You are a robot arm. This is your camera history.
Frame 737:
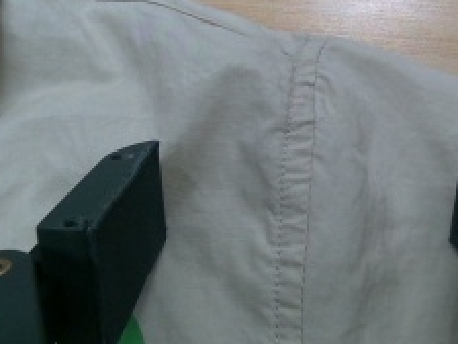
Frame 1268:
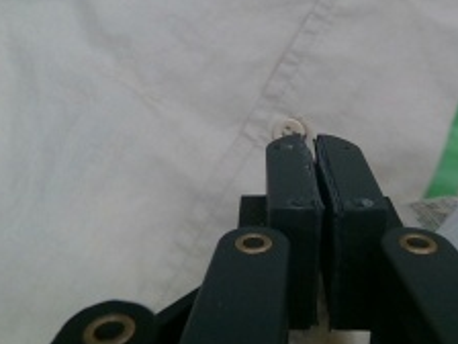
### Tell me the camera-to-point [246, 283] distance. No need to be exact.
Point [246, 283] sits about 65 mm away.

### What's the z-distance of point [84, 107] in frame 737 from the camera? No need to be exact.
Its depth is about 112 mm.

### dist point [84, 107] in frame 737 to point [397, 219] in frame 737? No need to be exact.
They're about 78 mm apart.

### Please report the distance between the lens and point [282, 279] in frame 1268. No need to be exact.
Roughly 65 mm.

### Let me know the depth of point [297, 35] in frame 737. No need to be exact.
The camera is 109 mm from point [297, 35] in frame 737.

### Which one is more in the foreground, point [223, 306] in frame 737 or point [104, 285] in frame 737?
Point [104, 285] in frame 737 is in front.

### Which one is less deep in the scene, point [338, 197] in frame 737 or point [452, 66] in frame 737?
Point [338, 197] in frame 737 is closer.

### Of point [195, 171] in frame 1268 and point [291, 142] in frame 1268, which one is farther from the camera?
Point [195, 171] in frame 1268 is more distant.

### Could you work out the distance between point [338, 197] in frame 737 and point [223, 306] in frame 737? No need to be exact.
I'd say 32 mm.

